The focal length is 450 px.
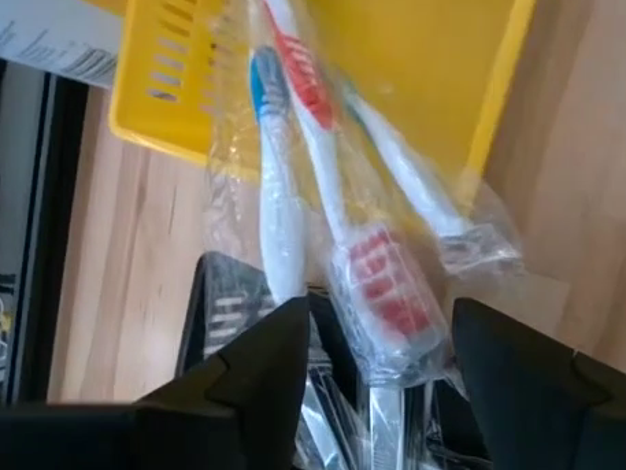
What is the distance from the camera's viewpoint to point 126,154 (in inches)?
10.67

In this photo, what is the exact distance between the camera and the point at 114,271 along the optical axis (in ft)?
0.915

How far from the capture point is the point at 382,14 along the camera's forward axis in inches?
7.16

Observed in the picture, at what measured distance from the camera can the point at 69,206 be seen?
300 millimetres

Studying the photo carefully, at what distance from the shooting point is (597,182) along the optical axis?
144mm

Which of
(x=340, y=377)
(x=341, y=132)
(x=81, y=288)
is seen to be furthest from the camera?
(x=81, y=288)

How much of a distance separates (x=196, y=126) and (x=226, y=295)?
8.7 centimetres

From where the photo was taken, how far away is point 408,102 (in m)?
0.176

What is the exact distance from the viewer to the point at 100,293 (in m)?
0.286

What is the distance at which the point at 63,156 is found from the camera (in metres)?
0.289

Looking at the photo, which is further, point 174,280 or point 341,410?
point 174,280

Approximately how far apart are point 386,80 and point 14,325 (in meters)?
0.287

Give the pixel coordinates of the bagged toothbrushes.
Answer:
[328,199]

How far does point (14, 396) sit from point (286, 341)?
1.029ft

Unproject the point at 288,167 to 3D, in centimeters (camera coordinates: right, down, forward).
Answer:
(-0.7, -2.1, 13.7)

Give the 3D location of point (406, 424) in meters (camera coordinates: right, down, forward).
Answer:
(0.034, 0.069, 0.157)

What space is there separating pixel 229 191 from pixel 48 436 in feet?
0.416
